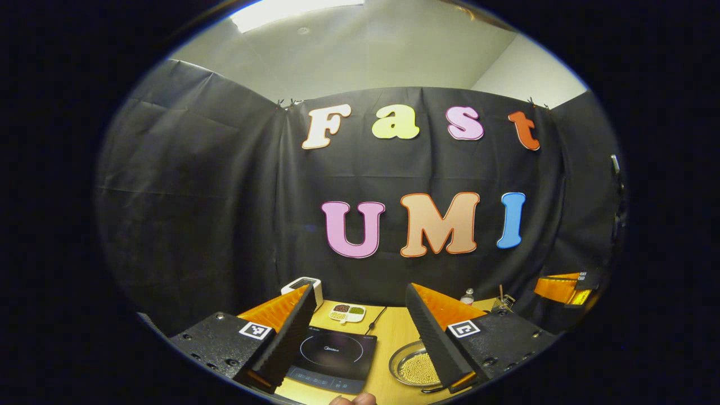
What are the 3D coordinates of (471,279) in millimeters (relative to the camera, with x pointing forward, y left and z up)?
(665, -519, -401)

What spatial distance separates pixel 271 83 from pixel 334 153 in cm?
162.4

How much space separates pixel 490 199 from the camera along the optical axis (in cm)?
65.1

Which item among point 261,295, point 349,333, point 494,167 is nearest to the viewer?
point 349,333

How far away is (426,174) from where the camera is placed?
0.714 m

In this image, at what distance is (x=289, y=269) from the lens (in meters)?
0.879

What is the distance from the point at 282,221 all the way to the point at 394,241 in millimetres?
591

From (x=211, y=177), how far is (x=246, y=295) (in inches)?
26.76

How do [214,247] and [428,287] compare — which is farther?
[428,287]

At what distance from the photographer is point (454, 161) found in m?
0.685

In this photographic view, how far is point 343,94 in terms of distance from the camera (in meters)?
0.828

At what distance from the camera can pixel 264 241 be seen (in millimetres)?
880

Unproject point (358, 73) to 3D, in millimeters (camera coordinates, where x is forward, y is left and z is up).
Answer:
(1357, 29, 1506)

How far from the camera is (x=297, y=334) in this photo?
8.4 cm

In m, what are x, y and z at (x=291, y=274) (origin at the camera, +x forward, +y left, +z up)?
(0.876, 0.383, -0.435)

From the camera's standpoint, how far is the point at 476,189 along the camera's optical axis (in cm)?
66.7

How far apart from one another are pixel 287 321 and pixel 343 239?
0.732 meters

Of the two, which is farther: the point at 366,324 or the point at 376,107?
the point at 376,107

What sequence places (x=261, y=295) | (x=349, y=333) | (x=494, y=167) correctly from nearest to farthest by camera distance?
(x=349, y=333) < (x=494, y=167) < (x=261, y=295)

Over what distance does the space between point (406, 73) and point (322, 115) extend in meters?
1.267

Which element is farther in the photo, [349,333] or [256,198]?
[256,198]

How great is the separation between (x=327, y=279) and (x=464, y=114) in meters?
1.160

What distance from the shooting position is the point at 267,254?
88.3 centimetres
